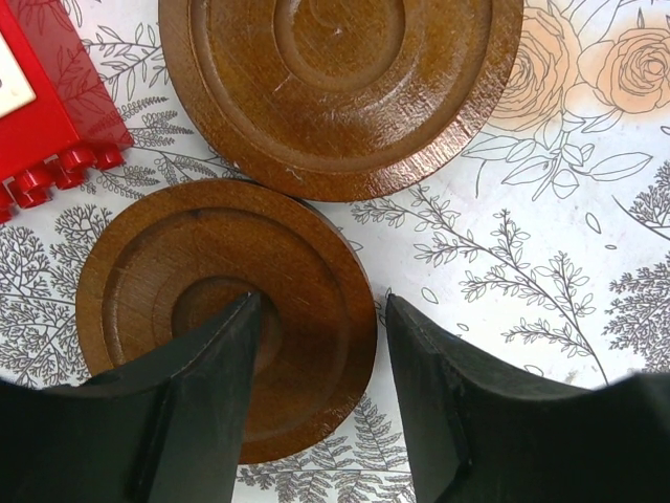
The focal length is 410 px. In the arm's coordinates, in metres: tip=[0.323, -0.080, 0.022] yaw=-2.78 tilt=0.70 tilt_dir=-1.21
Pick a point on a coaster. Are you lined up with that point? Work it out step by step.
Coaster: pixel (196, 245)
Where the gripper would land, going straight down: (323, 304)
Gap right in the picture: about -0.044 m
Gap up in the picture: about 0.022 m
Picture right, in the arm's axes = (cos(yaw), sin(yaw)) = (cos(-2.78), sin(-2.78)) = (-0.935, -0.354)
Picture up, in the arm's axes = (-sin(yaw), cos(yaw)) = (0.354, -0.935)
Move = gap right * picture right + gap up * picture up = -0.044 * (-0.935, -0.354) + 0.022 * (0.354, -0.935) = (0.049, -0.005) m
New position = tip + move = (0.323, -0.080) + (0.049, -0.005) = (0.372, -0.085) m
Distance to move = sqrt(0.049^2 + (-0.005)^2) = 0.049 m
Lined up (within 0.02 m)? 0.049 >= 0.02, so no
